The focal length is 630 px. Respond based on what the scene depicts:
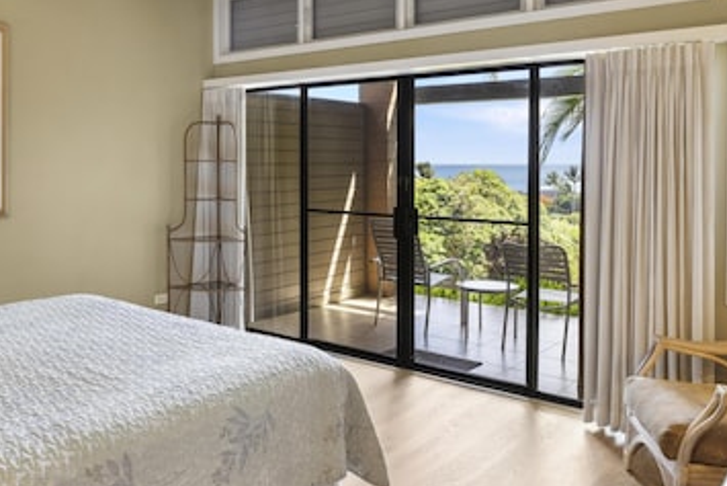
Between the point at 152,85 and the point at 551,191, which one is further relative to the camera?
the point at 152,85

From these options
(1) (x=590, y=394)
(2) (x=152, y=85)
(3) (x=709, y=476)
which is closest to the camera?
(3) (x=709, y=476)

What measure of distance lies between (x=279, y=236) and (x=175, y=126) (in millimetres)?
1155

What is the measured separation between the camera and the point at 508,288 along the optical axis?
3.88m

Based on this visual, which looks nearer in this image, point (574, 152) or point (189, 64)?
point (574, 152)

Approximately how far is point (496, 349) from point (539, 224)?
0.88 meters

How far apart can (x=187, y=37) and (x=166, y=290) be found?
1.91 meters

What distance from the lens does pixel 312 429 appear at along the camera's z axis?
2.24 metres

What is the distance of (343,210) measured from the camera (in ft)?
15.0

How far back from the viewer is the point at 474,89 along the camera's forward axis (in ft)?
12.5

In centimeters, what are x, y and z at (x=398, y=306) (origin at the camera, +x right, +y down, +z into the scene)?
(23, 41, 431)

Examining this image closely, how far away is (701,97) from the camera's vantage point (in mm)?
2914

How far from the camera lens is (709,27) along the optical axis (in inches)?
113

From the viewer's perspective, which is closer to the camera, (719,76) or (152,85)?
(719,76)

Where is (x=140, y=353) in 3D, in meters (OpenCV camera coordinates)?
(-0.80, 0.39, 2.30)

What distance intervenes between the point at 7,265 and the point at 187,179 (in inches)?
55.5

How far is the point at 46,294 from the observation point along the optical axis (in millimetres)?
3999

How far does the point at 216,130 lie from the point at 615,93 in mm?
2884

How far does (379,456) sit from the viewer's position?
2.45 meters

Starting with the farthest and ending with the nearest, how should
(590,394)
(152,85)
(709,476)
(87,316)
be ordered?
(152,85), (590,394), (87,316), (709,476)

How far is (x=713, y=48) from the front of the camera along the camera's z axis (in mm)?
2883

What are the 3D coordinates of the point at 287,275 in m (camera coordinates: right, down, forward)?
(-0.59, 0.24, 4.93)

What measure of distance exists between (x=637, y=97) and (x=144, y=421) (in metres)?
2.63
